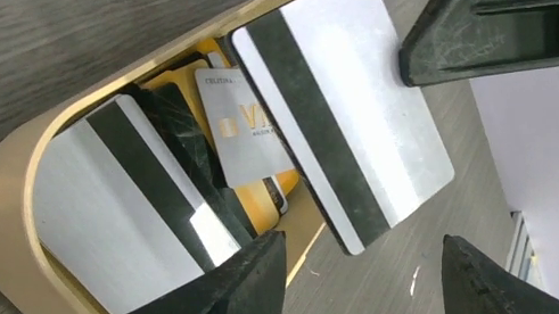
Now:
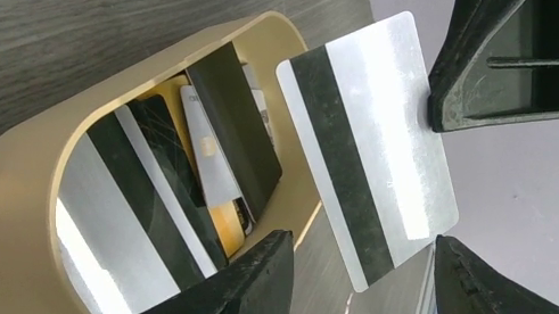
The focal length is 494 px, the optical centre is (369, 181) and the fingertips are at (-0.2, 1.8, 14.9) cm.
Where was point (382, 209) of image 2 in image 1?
[365, 169]
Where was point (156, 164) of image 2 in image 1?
[167, 150]
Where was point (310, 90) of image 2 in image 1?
[271, 55]
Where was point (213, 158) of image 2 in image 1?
[235, 139]
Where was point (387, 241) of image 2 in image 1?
[378, 201]
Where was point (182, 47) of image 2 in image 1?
[189, 32]
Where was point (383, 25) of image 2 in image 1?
out of view
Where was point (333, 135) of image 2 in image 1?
[302, 98]
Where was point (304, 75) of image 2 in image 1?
[263, 41]
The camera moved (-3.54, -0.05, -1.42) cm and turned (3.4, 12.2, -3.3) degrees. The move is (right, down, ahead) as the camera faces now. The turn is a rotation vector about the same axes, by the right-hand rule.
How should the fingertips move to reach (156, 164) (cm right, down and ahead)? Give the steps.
Same point in image 1: (167, 150)
Lens distortion: small
Corrected for the turn = (167, 150) rotated by (-3.4, -12.2, 3.3) degrees = (33, 161)
Parallax in x = 33 - 156 = -123 px
Pixels from centre = 33 - 369 = -336 px
Depth = (focal length * move right - pixels from centre * move ahead) / parallax = (494 * (-3.54) - (-336) * (-1.42)) / (-123) = (-1748.76 - 477.12) / (-123) = -2225.88 / (-123) = 18.1 cm
Right of the camera = (x - centre x) * depth / focal length = (156 - 369) * 18.1 / 494 = -7.8 cm
Down from the camera = (y - centre y) * depth / focal length = (164 - 181) * 18.1 / 494 = -0.6 cm
Offset = (right, down, depth) - fingertips = (-7.8, -0.6, 18.1) - (-0.2, 1.8, 14.9) = (-7.6, -2.4, 3.2) cm
If I closed now, would that point be between the fingertips? no
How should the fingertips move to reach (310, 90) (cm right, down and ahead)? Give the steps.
Same point in image 1: (271, 55)
Lens distortion: small
Corrected for the turn = (271, 55) rotated by (-3.4, -12.2, 3.3) degrees = (165, 70)
Parallax in x = 165 - 310 = -145 px
Pixels from centre = 165 - 369 = -204 px
Depth = (focal length * move right - pixels from centre * move ahead) / parallax = (494 * (-3.54) - (-204) * (-1.42)) / (-145) = (-1748.76 - 289.68) / (-145) = -2038.44 / (-145) = 14.1 cm
Right of the camera = (x - centre x) * depth / focal length = (310 - 369) * 14.1 / 494 = -1.7 cm
Down from the camera = (y - centre y) * depth / focal length = (90 - 181) * 14.1 / 494 = -2.6 cm
Offset = (right, down, depth) - fingertips = (-1.7, -2.6, 14.1) - (-0.2, 1.8, 14.9) = (-1.5, -4.4, -0.8) cm
If I closed now, would that point be between the fingertips? no
